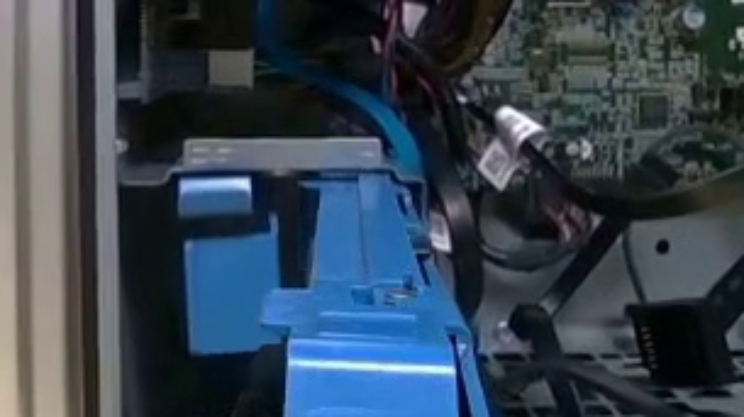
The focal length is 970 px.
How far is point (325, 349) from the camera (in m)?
0.115
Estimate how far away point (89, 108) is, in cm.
20.0
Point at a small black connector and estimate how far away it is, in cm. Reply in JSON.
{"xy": [684, 352], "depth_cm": 15.7}
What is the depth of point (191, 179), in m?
0.214
